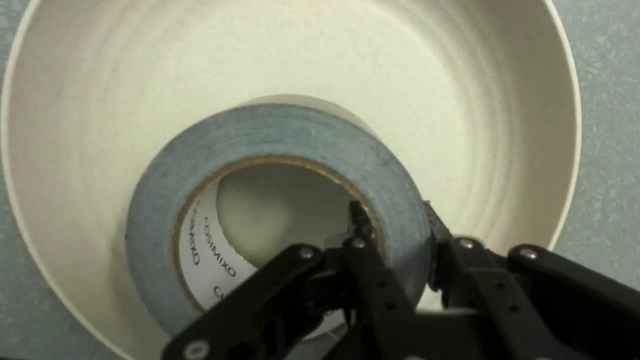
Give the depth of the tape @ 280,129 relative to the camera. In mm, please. I'd say 135 mm.
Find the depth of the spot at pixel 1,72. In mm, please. I'd say 174 mm.
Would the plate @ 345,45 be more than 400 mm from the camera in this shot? nope
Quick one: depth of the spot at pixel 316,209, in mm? 202 mm.
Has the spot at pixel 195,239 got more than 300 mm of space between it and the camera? nope
